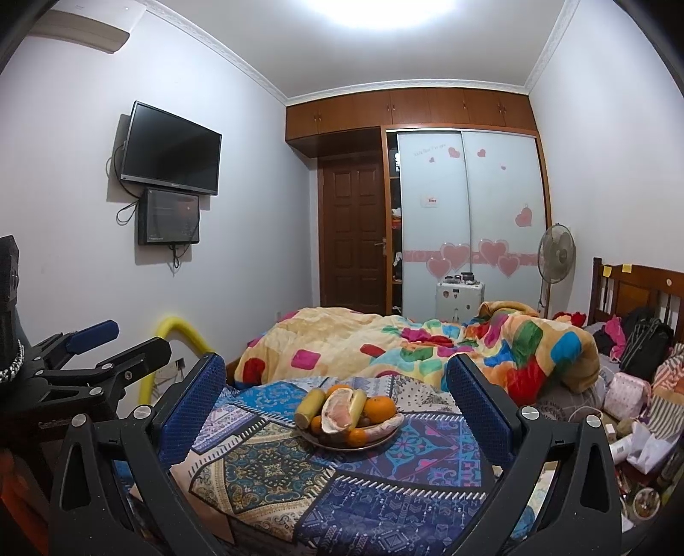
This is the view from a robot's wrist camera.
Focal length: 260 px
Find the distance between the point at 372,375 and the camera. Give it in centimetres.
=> 71.6 cm
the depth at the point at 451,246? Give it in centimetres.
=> 210.5 cm
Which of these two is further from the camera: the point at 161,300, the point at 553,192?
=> the point at 553,192
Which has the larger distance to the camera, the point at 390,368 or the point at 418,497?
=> the point at 390,368
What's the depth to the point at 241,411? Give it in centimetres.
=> 49.7 cm
